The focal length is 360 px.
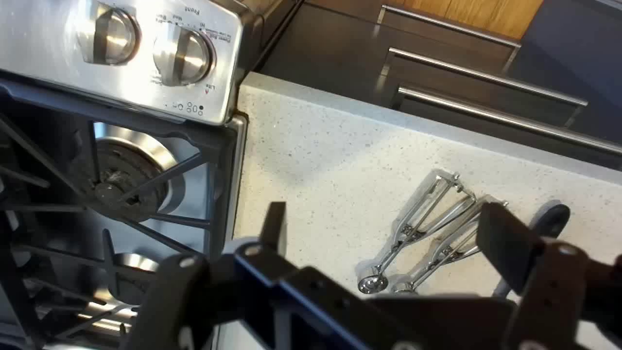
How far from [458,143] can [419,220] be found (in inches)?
4.23

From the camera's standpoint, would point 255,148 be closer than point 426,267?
Yes

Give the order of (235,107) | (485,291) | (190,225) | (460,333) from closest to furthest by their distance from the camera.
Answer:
(460,333) → (235,107) → (190,225) → (485,291)

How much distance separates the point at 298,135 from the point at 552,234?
0.297 meters

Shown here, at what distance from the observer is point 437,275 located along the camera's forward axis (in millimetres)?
478

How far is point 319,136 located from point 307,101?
0.040m

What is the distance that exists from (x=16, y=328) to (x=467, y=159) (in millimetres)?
633

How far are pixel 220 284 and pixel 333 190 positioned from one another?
0.991 ft

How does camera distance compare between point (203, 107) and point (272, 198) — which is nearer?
point (203, 107)

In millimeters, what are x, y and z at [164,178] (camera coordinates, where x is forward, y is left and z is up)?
(361, 152, -2)

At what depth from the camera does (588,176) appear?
0.366 metres

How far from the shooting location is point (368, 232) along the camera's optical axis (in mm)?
440

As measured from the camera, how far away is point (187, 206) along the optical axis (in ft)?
1.366

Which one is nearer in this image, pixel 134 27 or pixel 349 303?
pixel 349 303

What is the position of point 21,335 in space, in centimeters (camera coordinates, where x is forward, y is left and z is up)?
(50.4, 41.3, -22.4)

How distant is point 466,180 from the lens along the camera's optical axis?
0.383 metres

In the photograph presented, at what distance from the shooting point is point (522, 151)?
1.213ft

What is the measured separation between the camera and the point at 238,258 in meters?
0.111

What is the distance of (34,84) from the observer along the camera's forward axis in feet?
1.077

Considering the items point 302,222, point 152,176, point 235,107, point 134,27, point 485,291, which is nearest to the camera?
point 134,27

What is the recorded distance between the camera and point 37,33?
0.299 metres

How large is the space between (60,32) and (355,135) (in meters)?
0.274

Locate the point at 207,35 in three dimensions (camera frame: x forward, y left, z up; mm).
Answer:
(295, 88, 117)
